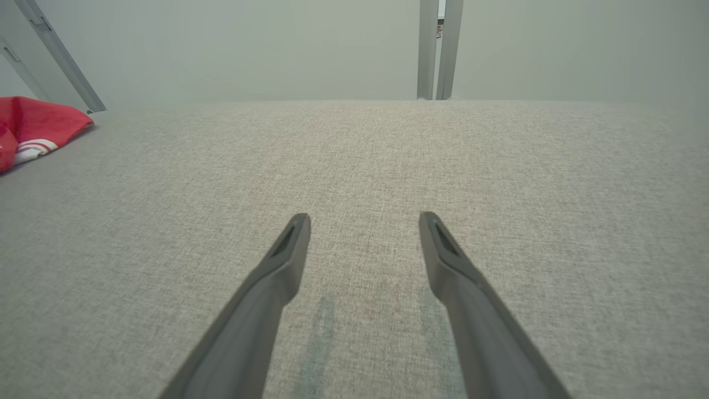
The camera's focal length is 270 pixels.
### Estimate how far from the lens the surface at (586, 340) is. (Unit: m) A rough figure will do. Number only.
0.11

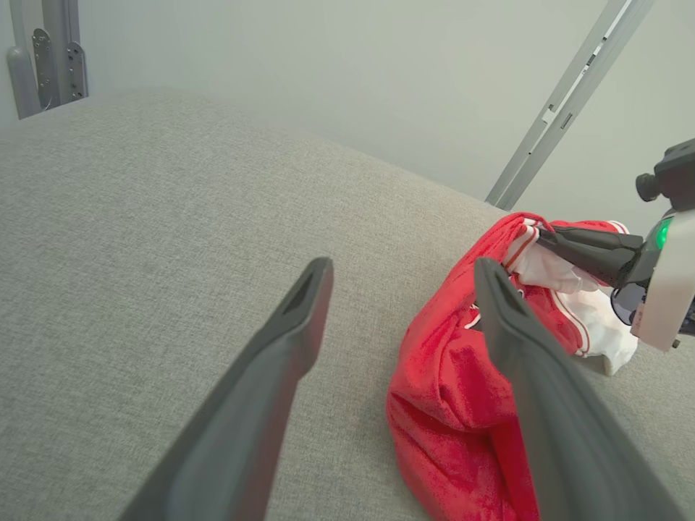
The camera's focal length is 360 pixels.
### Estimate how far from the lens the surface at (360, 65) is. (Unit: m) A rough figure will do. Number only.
0.71

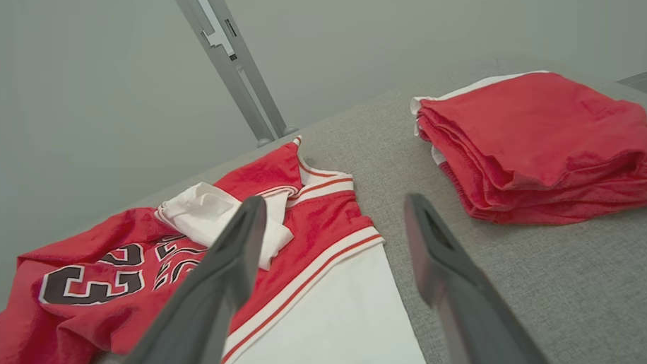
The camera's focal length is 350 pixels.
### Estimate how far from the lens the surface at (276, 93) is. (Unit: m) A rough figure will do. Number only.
0.78

